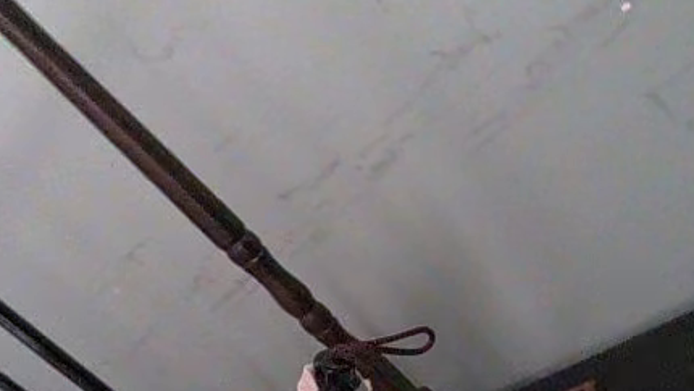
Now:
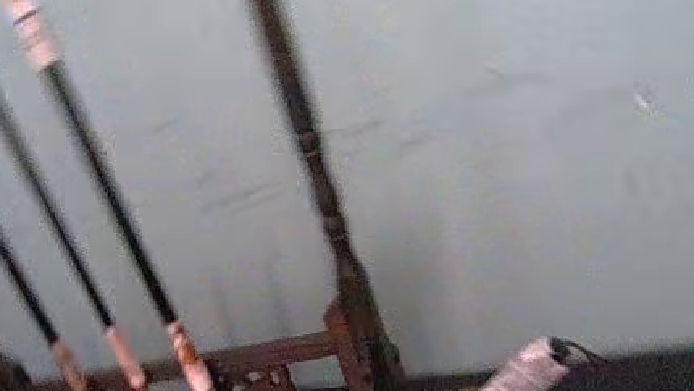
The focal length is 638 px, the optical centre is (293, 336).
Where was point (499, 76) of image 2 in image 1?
[442, 55]
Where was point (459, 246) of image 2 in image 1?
[485, 246]
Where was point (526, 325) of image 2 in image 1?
[602, 297]
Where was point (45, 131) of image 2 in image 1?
[38, 300]
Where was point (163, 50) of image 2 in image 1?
[99, 184]
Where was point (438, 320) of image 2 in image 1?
[499, 328]
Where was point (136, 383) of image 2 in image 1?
out of view
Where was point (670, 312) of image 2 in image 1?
out of view
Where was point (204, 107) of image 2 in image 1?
[162, 219]
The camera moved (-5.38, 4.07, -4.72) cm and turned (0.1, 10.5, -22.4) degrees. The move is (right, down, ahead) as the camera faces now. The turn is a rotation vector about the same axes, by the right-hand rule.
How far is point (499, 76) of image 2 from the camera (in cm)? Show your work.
Same point in image 1: (442, 55)
Lens distortion: small
Corrected for the turn = (442, 55) rotated by (-0.1, -10.5, 22.4) degrees = (416, 120)
Disparity in x = 416 - 499 = -83 px
Pixels from centre = 416 - 293 = 123 px
Depth = (focal length × move right - pixels from centre × move ahead) / disparity = (638 × (-5.38) - 123 × (-4.72)) / (-83) = (-3432.44 - (-580.56)) / (-83) = -2851.88 / (-83) = 34.4 cm
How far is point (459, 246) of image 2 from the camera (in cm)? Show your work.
Same point in image 1: (485, 246)
Lens distortion: small
Corrected for the turn = (485, 246) rotated by (-0.1, -10.5, 22.4) degrees = (384, 305)
Disparity in x = 384 - 459 = -75 px
Pixels from centre = 384 - 293 = 91 px
Depth = (focal length × move right - pixels from centre × move ahead) / disparity = (638 × (-5.38) - 91 × (-4.72)) / (-75) = (-3432.44 - (-429.52)) / (-75) = -3002.92 / (-75) = 40.0 cm
